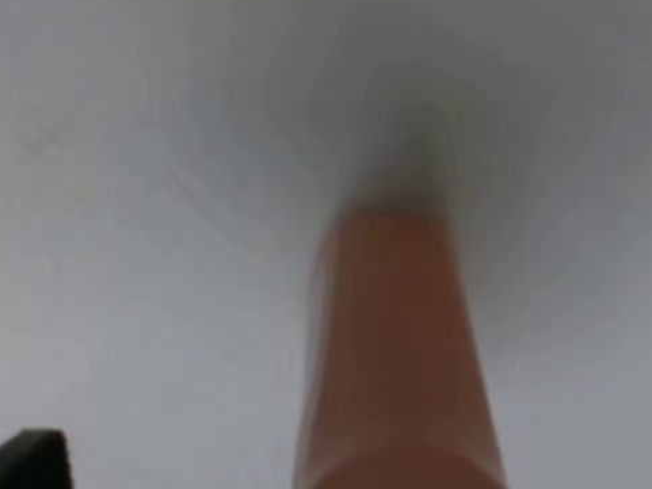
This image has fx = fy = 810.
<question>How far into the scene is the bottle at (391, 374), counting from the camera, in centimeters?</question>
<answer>I'd say 11.1 cm.</answer>
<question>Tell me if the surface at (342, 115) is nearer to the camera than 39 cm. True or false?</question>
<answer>True</answer>
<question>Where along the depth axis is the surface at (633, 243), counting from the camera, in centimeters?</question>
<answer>Around 18.0 cm.</answer>
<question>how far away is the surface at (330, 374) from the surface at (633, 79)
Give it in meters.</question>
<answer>I'd say 0.095 m.</answer>
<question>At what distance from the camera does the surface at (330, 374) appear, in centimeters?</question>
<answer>Roughly 11.8 cm.</answer>
